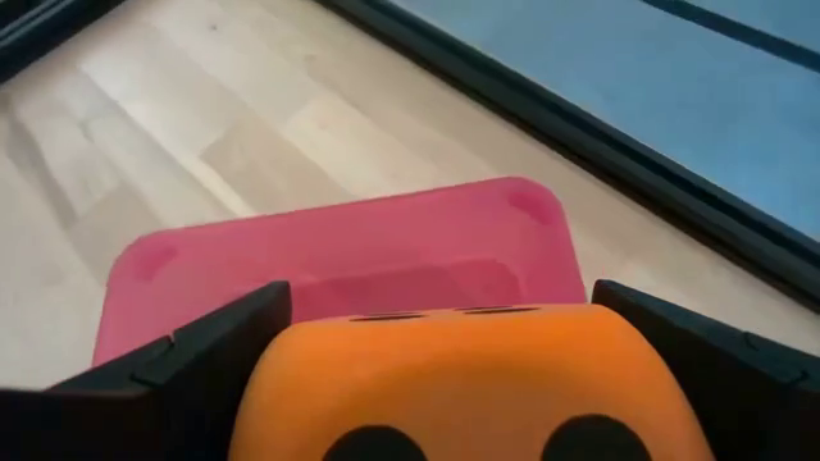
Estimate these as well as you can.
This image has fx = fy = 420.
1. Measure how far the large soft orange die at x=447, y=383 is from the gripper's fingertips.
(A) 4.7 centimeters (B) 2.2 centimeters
A
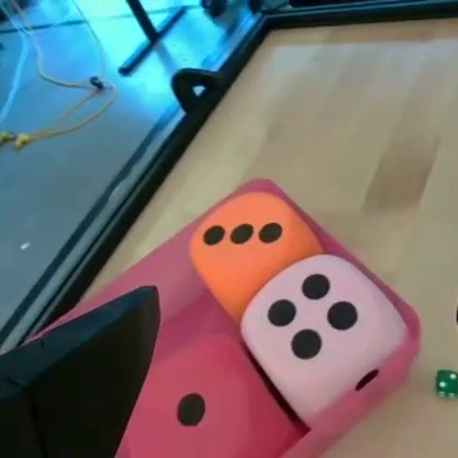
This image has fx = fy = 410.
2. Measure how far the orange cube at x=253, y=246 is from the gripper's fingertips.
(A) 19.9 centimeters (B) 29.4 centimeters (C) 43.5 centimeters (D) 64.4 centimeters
A
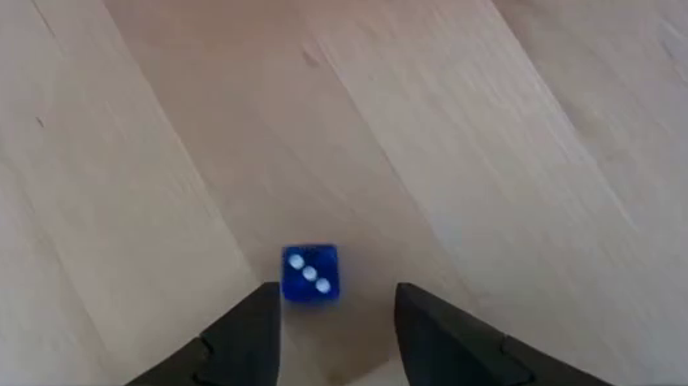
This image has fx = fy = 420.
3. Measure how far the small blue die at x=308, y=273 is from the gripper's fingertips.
1.4 centimeters
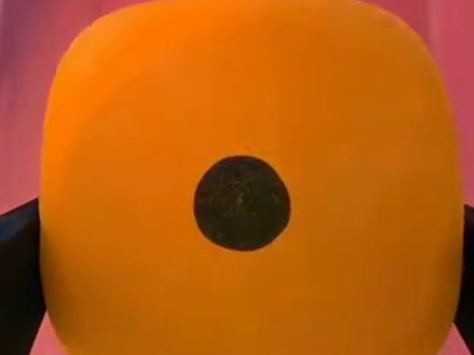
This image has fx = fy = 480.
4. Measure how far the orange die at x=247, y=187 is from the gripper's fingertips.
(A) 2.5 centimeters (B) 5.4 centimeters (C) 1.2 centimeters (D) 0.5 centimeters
A
